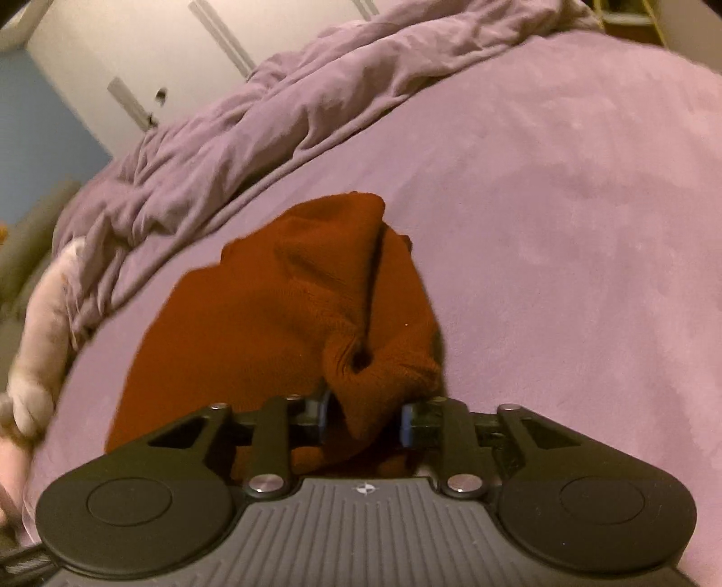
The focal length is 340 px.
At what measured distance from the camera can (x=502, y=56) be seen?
38.5cm

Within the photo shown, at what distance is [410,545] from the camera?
1.64 inches

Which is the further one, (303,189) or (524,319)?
(303,189)

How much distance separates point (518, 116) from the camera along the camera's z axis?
257 mm

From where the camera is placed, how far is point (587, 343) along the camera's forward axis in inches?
4.86

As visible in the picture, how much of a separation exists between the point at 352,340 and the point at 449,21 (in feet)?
1.976

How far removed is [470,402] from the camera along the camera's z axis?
139 millimetres

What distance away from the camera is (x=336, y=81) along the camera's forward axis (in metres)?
0.440

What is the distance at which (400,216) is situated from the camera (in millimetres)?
259

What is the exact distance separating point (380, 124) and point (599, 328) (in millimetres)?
416

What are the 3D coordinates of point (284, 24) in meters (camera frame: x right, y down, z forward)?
(-0.480, -1.645, 1.419)

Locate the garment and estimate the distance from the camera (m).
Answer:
[289, 311], 0.163 m

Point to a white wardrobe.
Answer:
(135, 49)

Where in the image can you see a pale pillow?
(40,334)

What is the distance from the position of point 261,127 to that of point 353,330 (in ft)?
1.554

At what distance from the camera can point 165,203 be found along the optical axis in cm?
52.7

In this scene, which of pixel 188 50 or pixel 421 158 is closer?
pixel 421 158

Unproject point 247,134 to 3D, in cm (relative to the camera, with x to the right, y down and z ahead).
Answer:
(-19.8, -28.1, 48.2)

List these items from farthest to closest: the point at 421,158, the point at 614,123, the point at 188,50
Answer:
the point at 188,50
the point at 421,158
the point at 614,123

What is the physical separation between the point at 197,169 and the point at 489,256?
0.551 m
